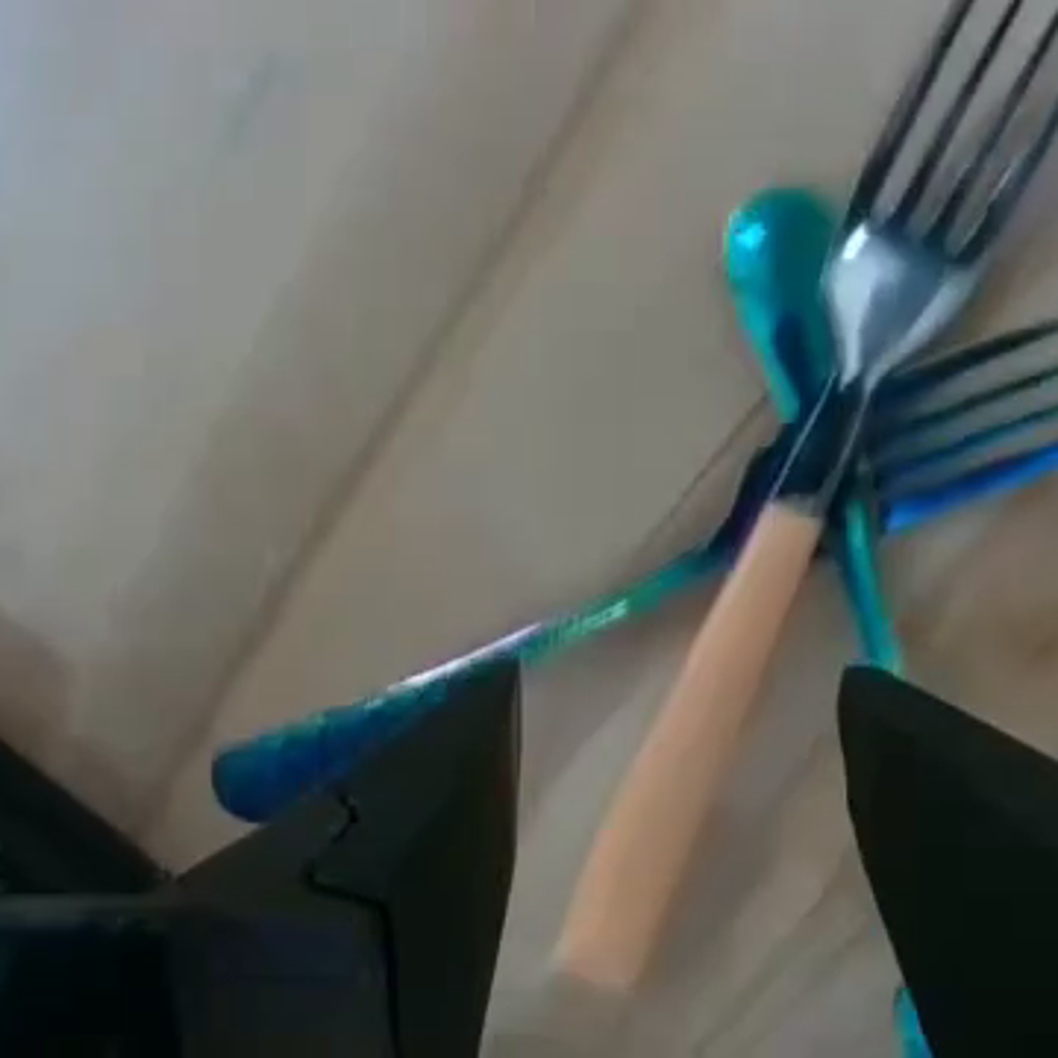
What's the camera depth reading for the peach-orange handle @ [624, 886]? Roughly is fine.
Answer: About 19 cm from the camera.
